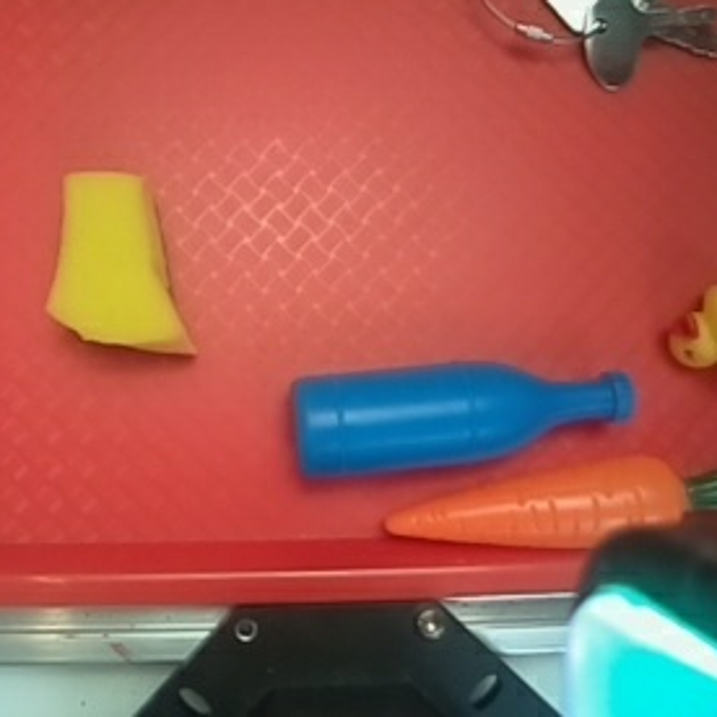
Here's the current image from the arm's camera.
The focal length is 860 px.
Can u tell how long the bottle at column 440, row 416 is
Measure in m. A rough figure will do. 0.11
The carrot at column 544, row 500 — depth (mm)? 262
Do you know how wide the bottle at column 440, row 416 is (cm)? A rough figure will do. 3
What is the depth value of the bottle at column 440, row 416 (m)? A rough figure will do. 0.26
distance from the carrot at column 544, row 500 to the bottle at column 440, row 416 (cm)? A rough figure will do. 4
